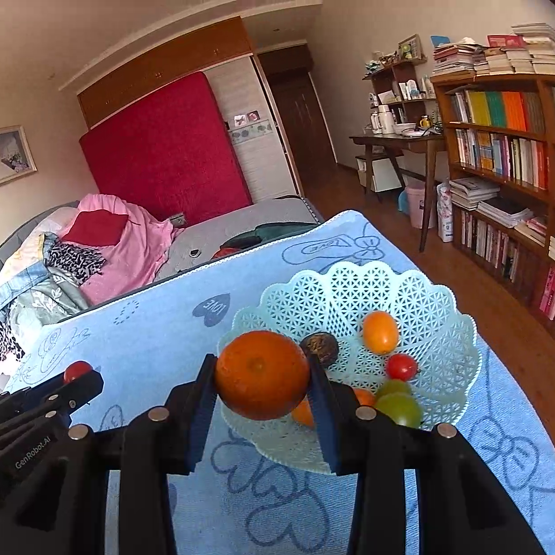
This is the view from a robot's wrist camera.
Which sideways nudge to the larger green fruit seen at (400, 407) is the risky one with the orange seen at (261, 370) nearby, left or right from the camera's view?
Answer:
Left
Would the orange seen at (261, 370) need a longer hook than the larger green fruit seen at (400, 407) to pull it in to the camera?
Answer:
No
Would you need to add to the tomato seen at (400, 366)'s x-coordinate to reach the centre's x?
Answer:
No
So that the arms' paths don't cross, which object should the right-hand arm in the image handle, the orange seen at (261, 370) or the tomato seen at (400, 366)?
Answer:
The tomato
